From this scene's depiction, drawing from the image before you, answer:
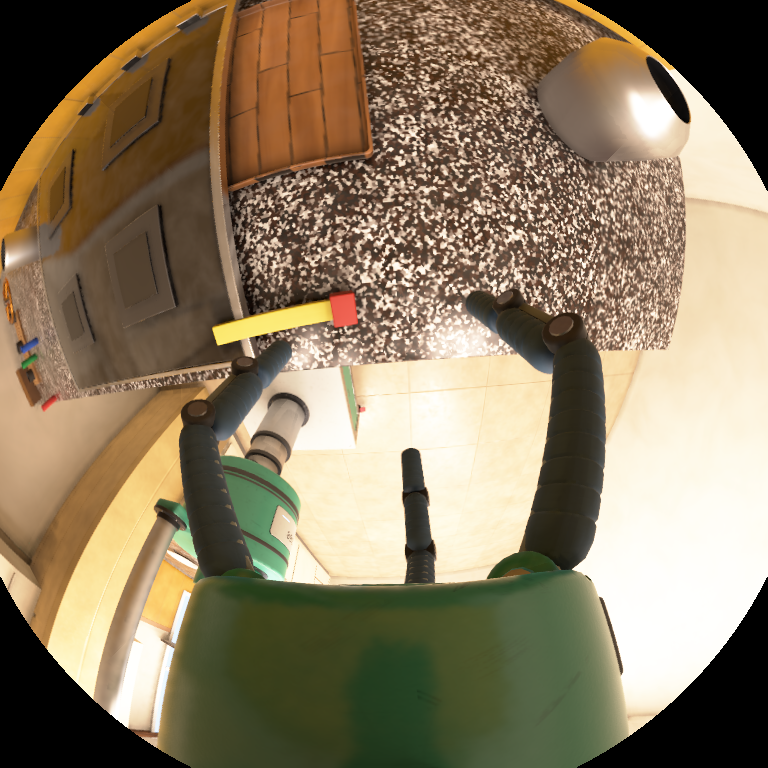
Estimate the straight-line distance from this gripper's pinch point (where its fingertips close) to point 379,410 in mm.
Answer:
1319

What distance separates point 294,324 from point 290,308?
0.019m

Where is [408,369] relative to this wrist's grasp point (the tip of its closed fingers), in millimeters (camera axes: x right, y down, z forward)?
(124, -71, 1177)

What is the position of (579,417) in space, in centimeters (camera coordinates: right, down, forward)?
(4.3, 0.7, 4.6)

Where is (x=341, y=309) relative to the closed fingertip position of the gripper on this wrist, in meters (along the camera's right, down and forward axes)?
(-0.049, -0.076, 0.102)

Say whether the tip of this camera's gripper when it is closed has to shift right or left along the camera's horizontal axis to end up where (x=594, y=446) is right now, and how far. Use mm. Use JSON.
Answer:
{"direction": "right", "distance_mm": 41}

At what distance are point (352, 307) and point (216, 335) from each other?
0.166m

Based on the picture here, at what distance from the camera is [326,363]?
12.99 inches

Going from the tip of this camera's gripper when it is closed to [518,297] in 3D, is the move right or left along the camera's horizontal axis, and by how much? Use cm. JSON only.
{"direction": "right", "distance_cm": 5.3}

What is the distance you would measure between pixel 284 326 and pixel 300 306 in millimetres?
30

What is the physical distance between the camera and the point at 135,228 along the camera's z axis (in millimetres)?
182

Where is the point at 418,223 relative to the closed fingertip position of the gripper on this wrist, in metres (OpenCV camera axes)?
(0.034, -0.170, 0.076)

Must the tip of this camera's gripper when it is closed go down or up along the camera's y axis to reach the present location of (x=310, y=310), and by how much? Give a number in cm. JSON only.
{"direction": "up", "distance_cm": 7.7}

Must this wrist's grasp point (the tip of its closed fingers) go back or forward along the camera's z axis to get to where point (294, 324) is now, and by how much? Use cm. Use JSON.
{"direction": "forward", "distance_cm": 10.9}

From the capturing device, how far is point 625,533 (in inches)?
48.08

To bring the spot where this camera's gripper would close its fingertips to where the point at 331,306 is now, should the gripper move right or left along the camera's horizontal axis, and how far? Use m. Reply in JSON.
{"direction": "left", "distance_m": 0.060}

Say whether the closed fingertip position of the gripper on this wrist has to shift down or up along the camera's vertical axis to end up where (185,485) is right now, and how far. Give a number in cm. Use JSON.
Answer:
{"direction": "down", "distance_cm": 3.6}

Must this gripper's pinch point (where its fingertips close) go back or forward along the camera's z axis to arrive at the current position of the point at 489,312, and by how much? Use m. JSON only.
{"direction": "back", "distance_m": 0.059}

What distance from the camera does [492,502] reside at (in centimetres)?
200.4

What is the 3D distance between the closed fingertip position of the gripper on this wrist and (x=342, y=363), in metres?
0.174
